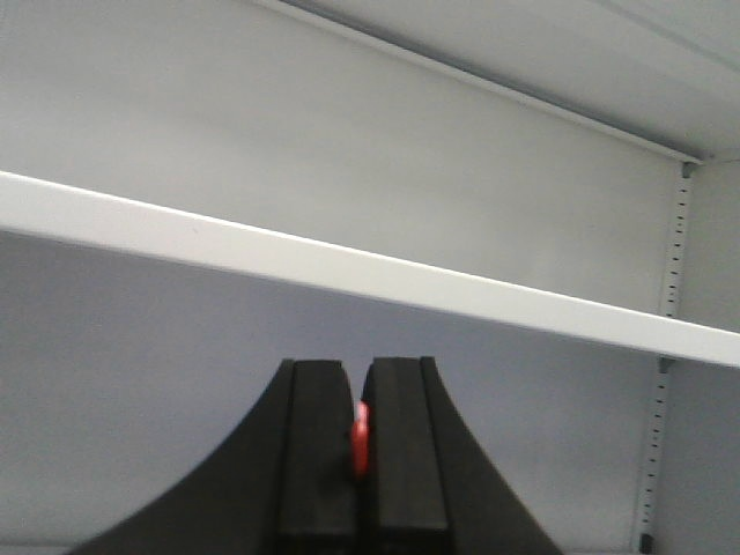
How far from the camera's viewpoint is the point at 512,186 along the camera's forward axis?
693 millimetres

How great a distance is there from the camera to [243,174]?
0.572 meters

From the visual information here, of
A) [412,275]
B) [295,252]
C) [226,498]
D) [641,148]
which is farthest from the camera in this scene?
[641,148]

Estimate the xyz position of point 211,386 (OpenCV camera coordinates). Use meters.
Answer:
(-0.139, 0.130, 0.549)

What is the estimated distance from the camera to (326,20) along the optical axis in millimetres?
580

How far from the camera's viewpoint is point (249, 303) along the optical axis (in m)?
0.565

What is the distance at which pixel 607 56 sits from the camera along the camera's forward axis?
22.15 inches

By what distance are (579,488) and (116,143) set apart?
0.669 m

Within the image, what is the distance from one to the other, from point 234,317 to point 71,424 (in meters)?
0.167

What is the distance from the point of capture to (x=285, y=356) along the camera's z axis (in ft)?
1.812

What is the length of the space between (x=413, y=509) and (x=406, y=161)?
586 mm

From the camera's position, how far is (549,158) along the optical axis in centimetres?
71.2

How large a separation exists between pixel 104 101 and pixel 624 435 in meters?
0.729

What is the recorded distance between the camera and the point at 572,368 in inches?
28.29

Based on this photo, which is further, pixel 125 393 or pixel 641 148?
pixel 641 148

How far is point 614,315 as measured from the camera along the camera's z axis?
29.4 centimetres

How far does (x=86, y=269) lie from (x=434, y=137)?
0.389 metres

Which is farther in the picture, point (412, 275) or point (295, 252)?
point (412, 275)

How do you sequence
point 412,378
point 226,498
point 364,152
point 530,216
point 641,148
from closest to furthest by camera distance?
point 226,498 < point 412,378 < point 364,152 < point 530,216 < point 641,148

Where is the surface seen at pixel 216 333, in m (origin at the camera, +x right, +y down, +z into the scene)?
(-0.135, 0.079, 0.552)

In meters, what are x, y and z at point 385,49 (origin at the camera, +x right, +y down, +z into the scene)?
(0.032, -0.220, 0.614)

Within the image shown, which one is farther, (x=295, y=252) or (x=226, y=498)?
(x=295, y=252)

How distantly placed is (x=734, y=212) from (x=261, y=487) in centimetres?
83.1
